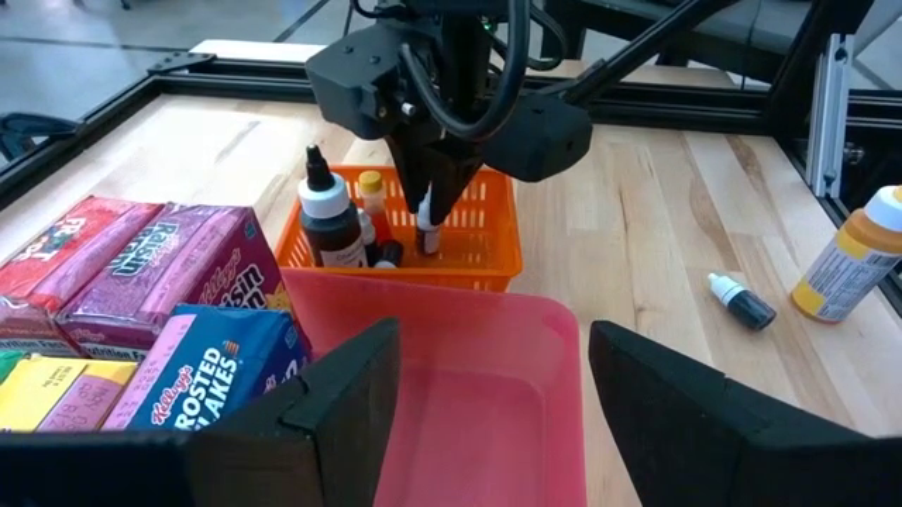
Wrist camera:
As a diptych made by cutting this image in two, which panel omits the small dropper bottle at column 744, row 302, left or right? Left.
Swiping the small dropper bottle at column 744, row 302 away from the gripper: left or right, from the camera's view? Right.
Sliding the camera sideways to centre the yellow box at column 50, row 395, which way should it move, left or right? Left.
